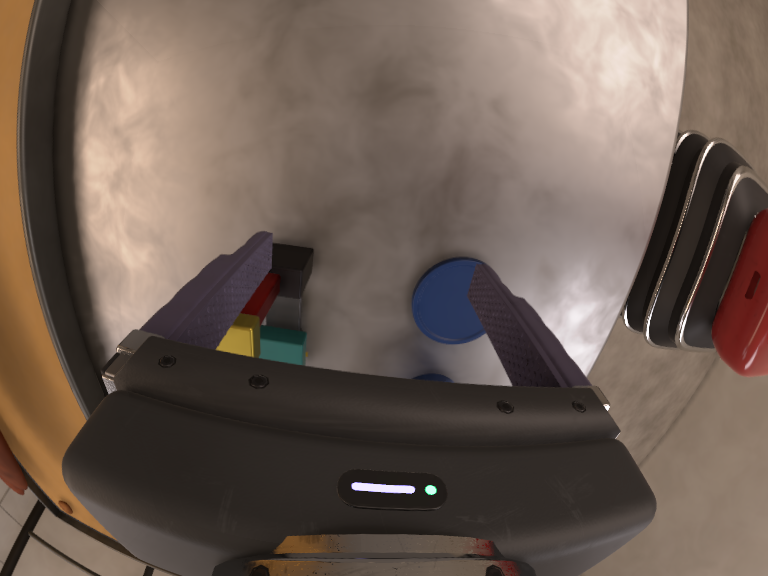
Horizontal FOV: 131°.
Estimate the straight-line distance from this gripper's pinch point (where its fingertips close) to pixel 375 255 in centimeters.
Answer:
9.9

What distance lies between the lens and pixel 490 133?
0.259 meters

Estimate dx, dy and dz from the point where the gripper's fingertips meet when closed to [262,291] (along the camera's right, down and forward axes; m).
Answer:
(-0.077, 0.017, 0.013)

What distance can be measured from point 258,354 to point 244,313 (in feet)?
0.087

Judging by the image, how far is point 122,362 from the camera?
74 millimetres

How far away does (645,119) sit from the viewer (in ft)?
0.798

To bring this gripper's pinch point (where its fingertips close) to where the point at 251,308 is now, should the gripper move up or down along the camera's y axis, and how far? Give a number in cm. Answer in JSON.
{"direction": "down", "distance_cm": 2.7}

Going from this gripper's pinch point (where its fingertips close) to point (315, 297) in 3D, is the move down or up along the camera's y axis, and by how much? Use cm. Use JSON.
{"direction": "down", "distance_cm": 2.4}

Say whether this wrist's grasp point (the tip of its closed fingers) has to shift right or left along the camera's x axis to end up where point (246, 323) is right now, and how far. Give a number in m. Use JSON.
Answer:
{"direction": "left", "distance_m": 0.069}

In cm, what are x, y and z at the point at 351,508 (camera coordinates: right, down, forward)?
(-0.5, 3.6, 4.6)

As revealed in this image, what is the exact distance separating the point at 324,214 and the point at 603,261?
0.297 m

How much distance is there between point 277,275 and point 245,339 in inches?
3.30

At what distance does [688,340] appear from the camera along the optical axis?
0.487 meters

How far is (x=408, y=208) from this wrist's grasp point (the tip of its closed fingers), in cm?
10.1

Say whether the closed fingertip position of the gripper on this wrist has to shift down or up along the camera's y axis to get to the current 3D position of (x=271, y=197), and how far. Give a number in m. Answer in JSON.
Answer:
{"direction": "up", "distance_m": 0.066}

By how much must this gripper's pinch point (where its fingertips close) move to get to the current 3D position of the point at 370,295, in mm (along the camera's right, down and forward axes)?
(-7, 22, 115)

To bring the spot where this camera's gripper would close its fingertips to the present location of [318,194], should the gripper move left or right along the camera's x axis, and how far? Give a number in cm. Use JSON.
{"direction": "left", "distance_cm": 5.0}

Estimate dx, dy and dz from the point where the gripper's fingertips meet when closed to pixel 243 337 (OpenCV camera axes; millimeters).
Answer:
(-71, 42, -35)

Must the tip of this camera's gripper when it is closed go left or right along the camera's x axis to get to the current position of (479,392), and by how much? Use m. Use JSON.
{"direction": "right", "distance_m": 0.030}

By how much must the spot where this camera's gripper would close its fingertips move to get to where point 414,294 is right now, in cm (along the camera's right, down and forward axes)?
(3.5, 2.1, 10.7)
